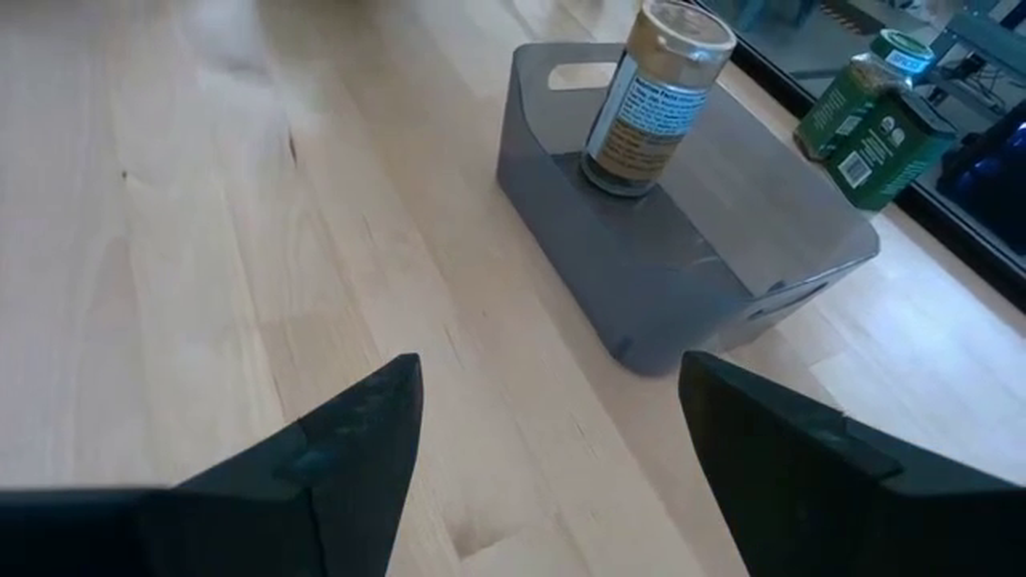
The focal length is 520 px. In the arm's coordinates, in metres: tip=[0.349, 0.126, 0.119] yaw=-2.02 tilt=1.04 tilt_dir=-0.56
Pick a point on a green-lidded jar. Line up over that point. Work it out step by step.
Green-lidded jar: at (900, 141)
Spot straight below the gripper: (478, 531)
Offset right in the picture: about 0.320 m
Offset up in the picture: about 0.295 m
Picture right, in the arm's axes = (cos(yaw), sin(yaw)) = (cos(-2.02), sin(-2.02)) = (-0.434, -0.901)
Picture up, in the arm's axes = (-sin(yaw), cos(yaw)) = (0.901, -0.434)
Move = offset right * picture right + offset up * picture up = 0.320 * (-0.434, -0.901) + 0.295 * (0.901, -0.434) = (0.127, -0.416) m
New position = tip + move = (0.349, 0.126) + (0.127, -0.416) = (0.476, -0.290) m
Distance to move = sqrt(0.127^2 + (-0.416)^2) = 0.435 m
Lined up already (within 0.02 m)? 0.435 >= 0.02, so no
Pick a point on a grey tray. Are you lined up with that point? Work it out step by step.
Grey tray: at (749, 225)
Spot straight below the gripper: (478, 531)
Offset right in the picture: about 0.166 m
Offset up in the picture: about 0.189 m
Picture right, in the arm's axes = (cos(yaw), sin(yaw)) = (cos(-2.02), sin(-2.02)) = (-0.434, -0.901)
Picture up, in the arm's axes = (-sin(yaw), cos(yaw)) = (0.901, -0.434)
Move = offset right * picture right + offset up * picture up = 0.166 * (-0.434, -0.901) + 0.189 * (0.901, -0.434) = (0.098, -0.232) m
New position = tip + move = (0.349, 0.126) + (0.098, -0.232) = (0.447, -0.106) m
Distance to move = sqrt(0.098^2 + (-0.232)^2) = 0.252 m
Lined up (within 0.02 m)? 0.252 >= 0.02, so no
